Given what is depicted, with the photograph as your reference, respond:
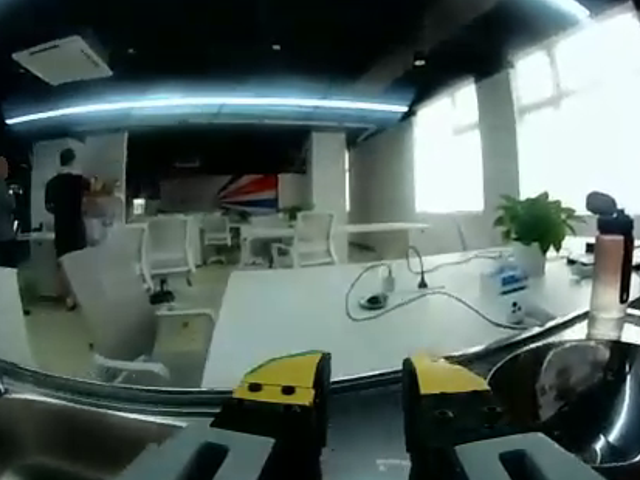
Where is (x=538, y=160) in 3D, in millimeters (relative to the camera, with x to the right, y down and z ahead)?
(2307, -821, 2853)

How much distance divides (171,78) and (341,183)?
3645mm

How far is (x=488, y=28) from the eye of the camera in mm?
2593

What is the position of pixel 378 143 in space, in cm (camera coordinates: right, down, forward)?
(111.4, -186.4, 605.6)

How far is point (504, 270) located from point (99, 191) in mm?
4355

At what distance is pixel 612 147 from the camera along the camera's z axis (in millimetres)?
1969

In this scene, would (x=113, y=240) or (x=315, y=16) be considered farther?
(x=315, y=16)

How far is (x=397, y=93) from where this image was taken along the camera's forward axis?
4424mm

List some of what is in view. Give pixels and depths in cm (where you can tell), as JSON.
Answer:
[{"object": "bowl", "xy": [602, 400], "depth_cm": 18.4}, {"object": "sink", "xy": [31, 465]}]

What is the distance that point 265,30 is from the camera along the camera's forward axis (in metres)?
2.753

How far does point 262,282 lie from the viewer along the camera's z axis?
1.275 meters

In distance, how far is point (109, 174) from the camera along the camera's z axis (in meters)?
3.631

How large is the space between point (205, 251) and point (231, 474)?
5932 mm

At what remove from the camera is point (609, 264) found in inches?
14.71

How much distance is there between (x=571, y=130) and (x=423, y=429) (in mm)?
3532

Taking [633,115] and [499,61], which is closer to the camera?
[633,115]

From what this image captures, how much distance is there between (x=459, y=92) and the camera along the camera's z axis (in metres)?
3.958
